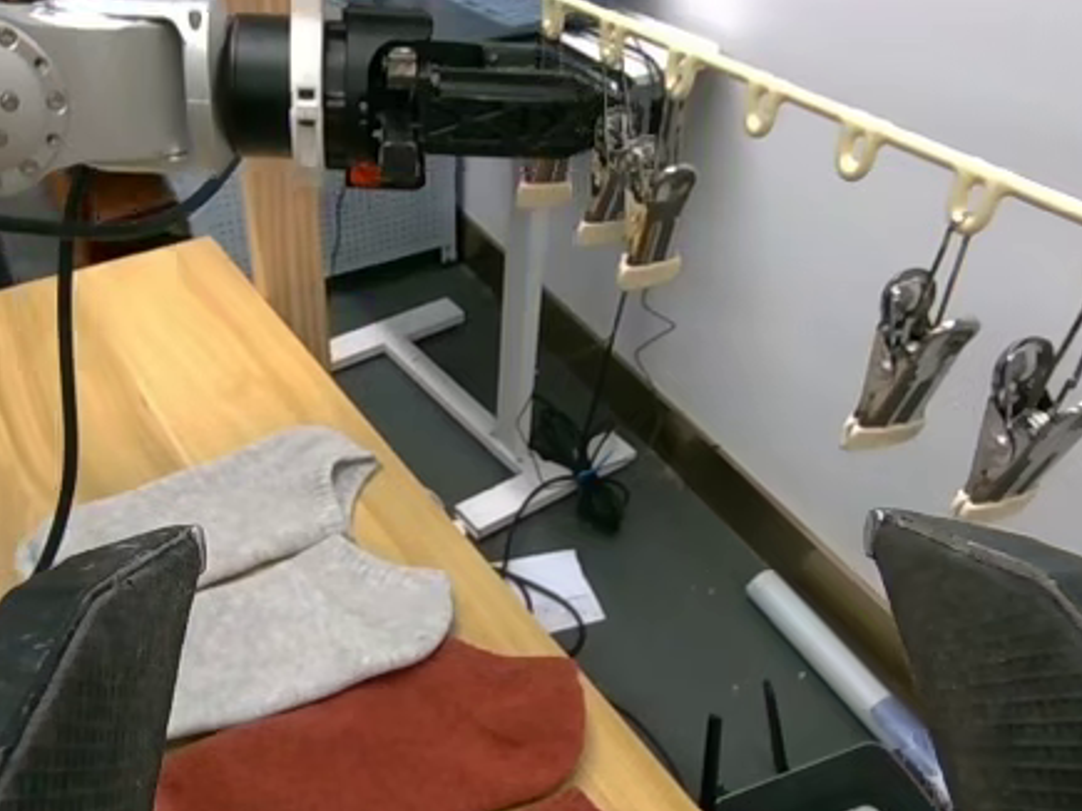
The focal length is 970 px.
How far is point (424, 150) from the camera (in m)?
0.322
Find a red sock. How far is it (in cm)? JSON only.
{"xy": [297, 799], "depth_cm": 36.8}
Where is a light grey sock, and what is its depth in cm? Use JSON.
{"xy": [282, 638], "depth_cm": 42.5}
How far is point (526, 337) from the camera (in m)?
1.319
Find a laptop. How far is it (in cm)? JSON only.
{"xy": [473, 3], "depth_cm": 114.1}
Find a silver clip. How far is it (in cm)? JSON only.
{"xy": [1028, 431], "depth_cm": 22.1}
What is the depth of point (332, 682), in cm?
40.4
